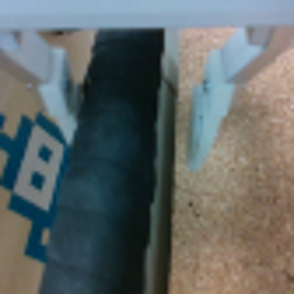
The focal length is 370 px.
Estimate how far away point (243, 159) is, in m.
0.269
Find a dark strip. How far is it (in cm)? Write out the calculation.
Location: (110, 176)
Endpoints: (71, 157), (151, 166)
Size in pixels = √((151 - 71)² + (166 - 157)²) = 81 px
Physical size ≈ 2.8 cm
Distance from the camera = focal length · physical size / size in pixels = 370 · 2.8 / 81 = 12.8 cm
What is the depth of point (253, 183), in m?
0.256
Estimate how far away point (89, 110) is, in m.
0.140
